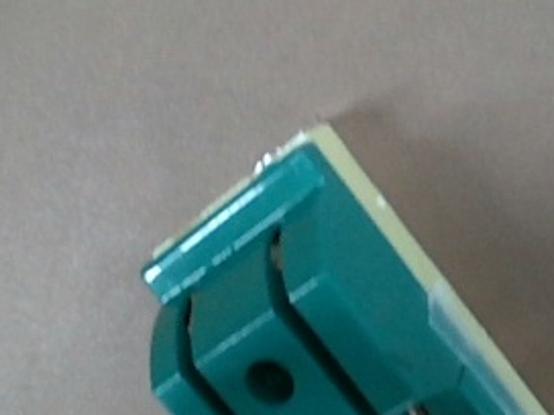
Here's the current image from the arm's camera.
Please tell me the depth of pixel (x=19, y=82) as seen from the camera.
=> 18.4 centimeters
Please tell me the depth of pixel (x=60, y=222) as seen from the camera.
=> 19.0 centimeters
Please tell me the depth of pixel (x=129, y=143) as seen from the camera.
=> 18.0 centimeters
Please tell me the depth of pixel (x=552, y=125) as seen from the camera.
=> 15.1 centimeters
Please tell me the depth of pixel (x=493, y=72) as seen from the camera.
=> 15.2 centimeters
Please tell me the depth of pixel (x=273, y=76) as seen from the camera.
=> 16.6 centimeters
